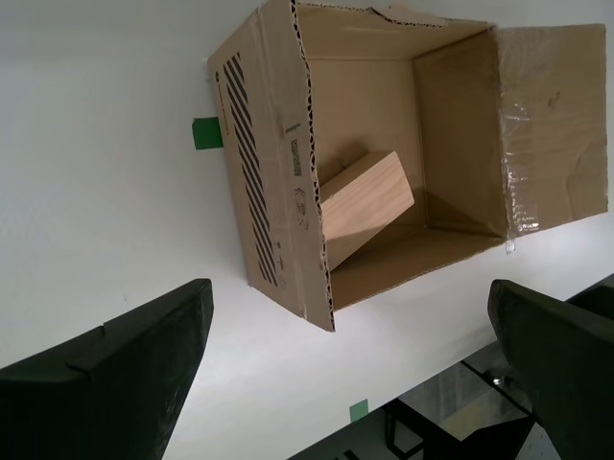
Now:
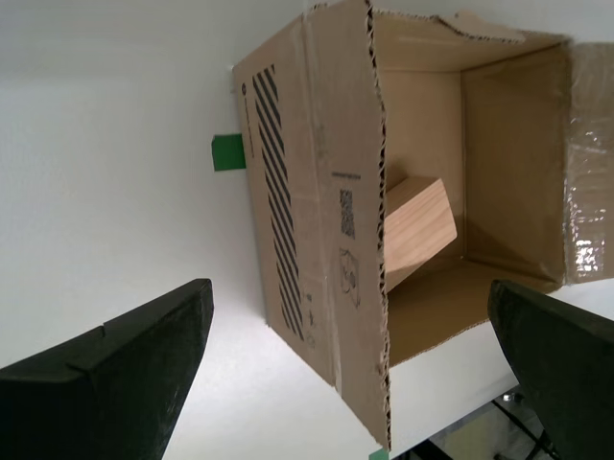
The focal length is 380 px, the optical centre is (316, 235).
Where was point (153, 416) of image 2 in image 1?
on the gripper
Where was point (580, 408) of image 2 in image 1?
on the gripper
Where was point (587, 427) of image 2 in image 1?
on the gripper
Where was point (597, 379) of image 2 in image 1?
on the gripper
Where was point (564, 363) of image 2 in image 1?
on the gripper
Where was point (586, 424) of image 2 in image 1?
on the gripper
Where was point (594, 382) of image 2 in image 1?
on the gripper
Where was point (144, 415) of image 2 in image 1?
on the gripper
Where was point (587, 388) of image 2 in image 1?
on the gripper
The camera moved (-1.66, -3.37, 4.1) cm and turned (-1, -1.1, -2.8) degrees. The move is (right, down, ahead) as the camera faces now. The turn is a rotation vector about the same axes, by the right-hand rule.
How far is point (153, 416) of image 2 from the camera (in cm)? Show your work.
Same point in image 1: it moves with the camera, so can't triangulate
Estimated depth ≈ 7.5 cm
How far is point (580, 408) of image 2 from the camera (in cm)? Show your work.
Same point in image 1: it moves with the camera, so can't triangulate
Estimated depth ≈ 7.5 cm
